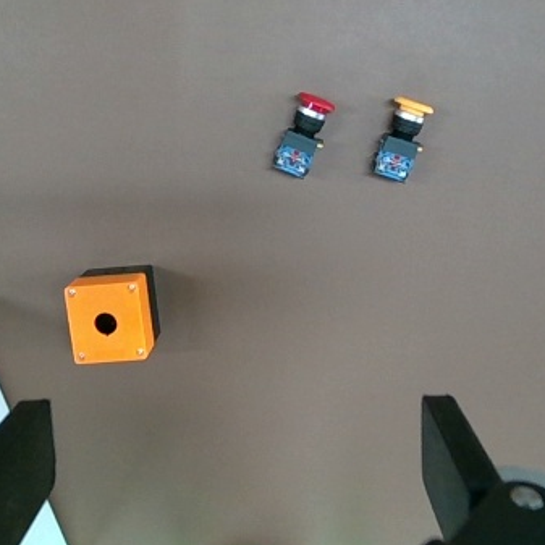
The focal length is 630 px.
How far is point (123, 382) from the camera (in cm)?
67.0
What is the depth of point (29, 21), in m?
0.62
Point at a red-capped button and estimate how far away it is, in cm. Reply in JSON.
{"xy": [312, 101], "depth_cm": 59.5}
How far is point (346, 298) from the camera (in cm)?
64.8
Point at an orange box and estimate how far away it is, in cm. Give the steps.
Location: (110, 303)
Opposite edges: (108, 269), (116, 361)
Apparent size = √((116 − 108)² + (361 − 269)²) = 92 px
Real size ≈ 8.8 cm
Depth = focal length × real size / apparent size = 630 × 8.8 / 92 = 60.3 cm
